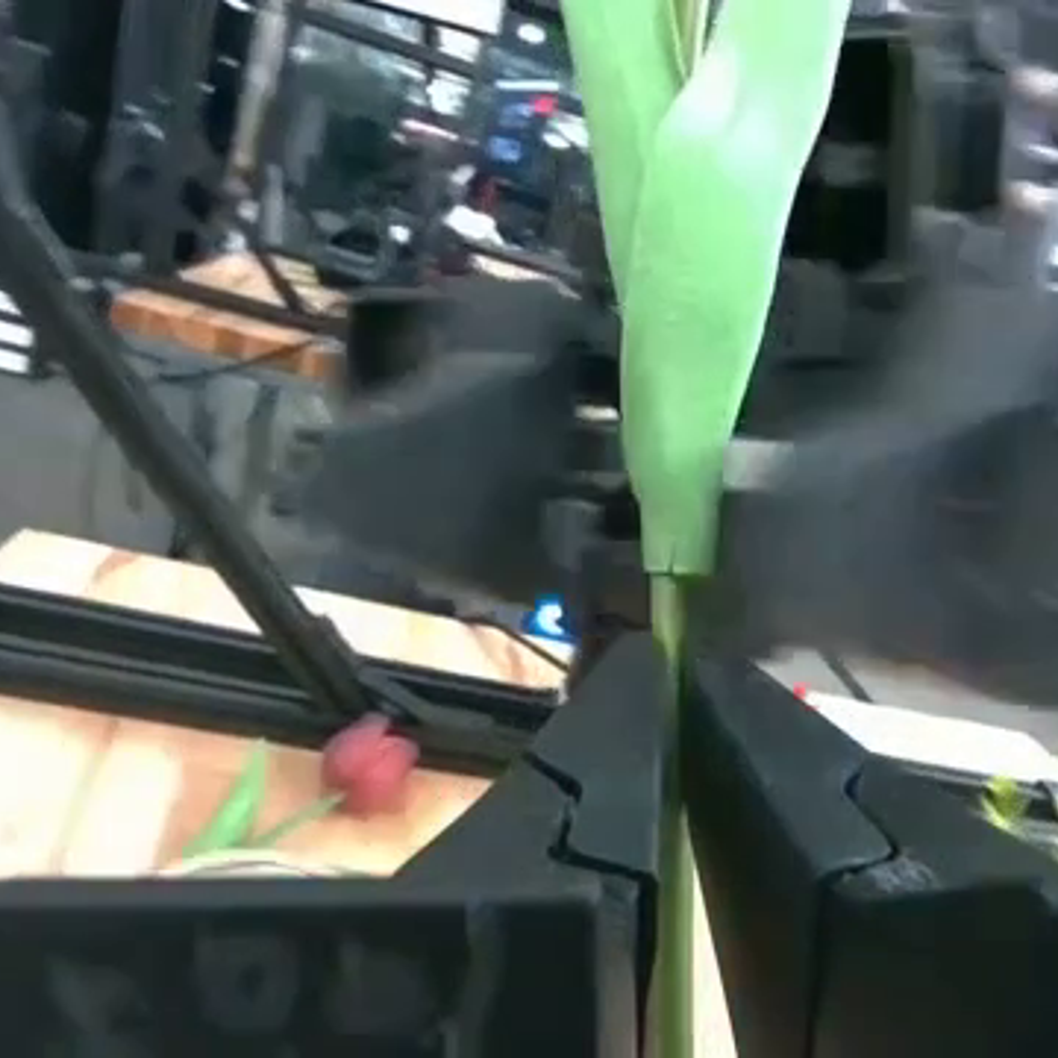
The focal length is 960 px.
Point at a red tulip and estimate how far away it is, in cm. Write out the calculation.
Pixel: (365, 768)
Opposite edges: (337, 734), (404, 801)
Span in the image = sqrt((404 - 337)**2 + (801 - 734)**2) = 95 px
Physical span ~ 4.5 cm
Distance = focal length * physical span / span in the image = 960 * 4.5 / 95 = 45.5 cm
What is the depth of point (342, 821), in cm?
42.6
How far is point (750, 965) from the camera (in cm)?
7.7
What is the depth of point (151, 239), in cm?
145.9
